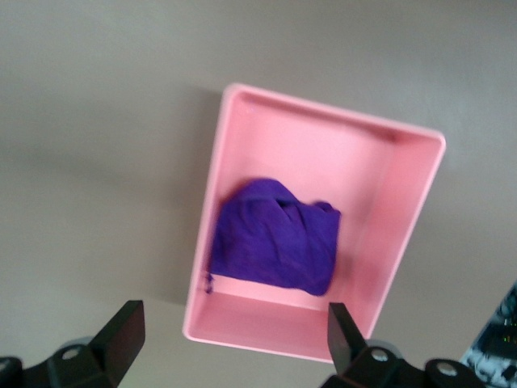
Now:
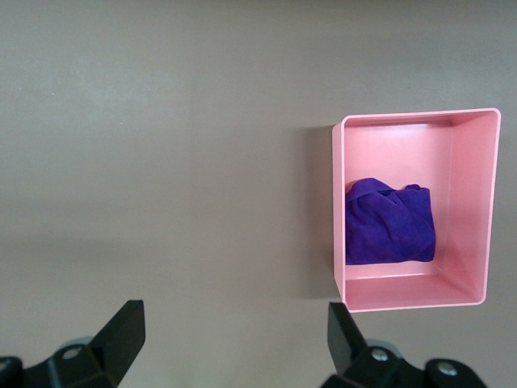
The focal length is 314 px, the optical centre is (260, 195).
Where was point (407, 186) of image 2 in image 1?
[317, 202]
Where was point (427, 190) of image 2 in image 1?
[338, 214]
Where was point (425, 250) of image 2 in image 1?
[316, 283]
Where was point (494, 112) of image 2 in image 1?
[439, 141]
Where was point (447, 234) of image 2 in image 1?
[350, 271]
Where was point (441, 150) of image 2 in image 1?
[371, 169]
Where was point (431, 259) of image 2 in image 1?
[323, 293]
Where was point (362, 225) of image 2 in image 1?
[247, 235]
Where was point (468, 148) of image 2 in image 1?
[401, 176]
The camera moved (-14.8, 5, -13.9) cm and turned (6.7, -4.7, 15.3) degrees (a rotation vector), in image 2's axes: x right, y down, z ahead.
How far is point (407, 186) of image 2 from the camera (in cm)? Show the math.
In image 1: (317, 202)
Lens distortion: small
Without the rotation = (317, 202) rotated by (-6.7, 4.7, -15.3) degrees = (349, 220)
Parallax in x = 349 - 407 = -58 px
Pixels from centre = 349 - 260 = 89 px
Depth = (focal length * move right - pixels from centre * move ahead) / parallax = (314 * (-14.8) - 89 * (-13.9)) / (-58) = (-4647.2 - (-1237.1)) / (-58) = -3410.1 / (-58) = 58.8 cm
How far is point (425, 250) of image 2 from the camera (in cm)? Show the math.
In image 1: (316, 283)
Lens distortion: small
Without the rotation = (316, 283) rotated by (-6.7, 4.7, -15.3) degrees = (373, 303)
Parallax in y = 303 - 250 = 53 px
Pixels from centre = 303 - 195 = 108 px
Depth = (focal length * move down - pixels from centre * move ahead) / parallax = (314 * 5 - 108 * (-13.9)) / 53 = (1570 - (-1501.2)) / 53 = 3071.2 / 53 = 57.9 cm
